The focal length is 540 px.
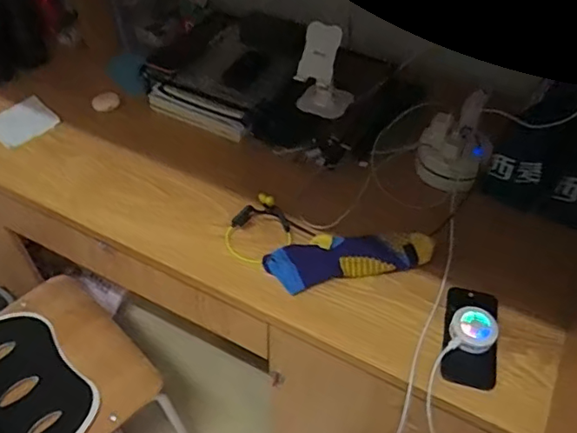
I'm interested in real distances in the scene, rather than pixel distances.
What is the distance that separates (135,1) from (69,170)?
405 mm

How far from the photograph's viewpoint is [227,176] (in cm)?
97.4

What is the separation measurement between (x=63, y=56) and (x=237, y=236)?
2.073ft

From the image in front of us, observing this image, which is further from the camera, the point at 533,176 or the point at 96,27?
the point at 96,27

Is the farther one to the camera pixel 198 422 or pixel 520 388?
pixel 198 422

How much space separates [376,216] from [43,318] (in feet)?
2.288

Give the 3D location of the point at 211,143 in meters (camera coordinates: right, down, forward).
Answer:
(-0.141, -0.134, 0.996)

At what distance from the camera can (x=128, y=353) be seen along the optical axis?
1083 mm

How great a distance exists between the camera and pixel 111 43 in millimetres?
1152

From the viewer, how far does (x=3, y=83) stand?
1127 millimetres

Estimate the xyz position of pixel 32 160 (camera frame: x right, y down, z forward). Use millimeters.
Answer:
(-460, -101, 978)

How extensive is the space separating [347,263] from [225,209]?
24.5 cm

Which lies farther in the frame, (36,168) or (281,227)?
(36,168)

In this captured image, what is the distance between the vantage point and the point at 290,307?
825 mm

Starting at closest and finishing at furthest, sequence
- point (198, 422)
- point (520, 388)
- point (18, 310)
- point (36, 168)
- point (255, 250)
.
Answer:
point (520, 388), point (255, 250), point (36, 168), point (18, 310), point (198, 422)

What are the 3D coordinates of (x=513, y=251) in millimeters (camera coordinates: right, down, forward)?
(378, 59, 911)

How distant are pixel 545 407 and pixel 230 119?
0.679 m

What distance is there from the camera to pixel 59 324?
110.1 cm

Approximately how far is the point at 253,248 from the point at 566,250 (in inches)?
19.61

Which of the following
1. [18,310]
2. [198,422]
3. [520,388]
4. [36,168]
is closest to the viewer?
[520,388]

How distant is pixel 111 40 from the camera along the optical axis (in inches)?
45.17

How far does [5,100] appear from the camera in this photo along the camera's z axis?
3.619 feet

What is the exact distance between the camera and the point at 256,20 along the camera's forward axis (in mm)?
1007
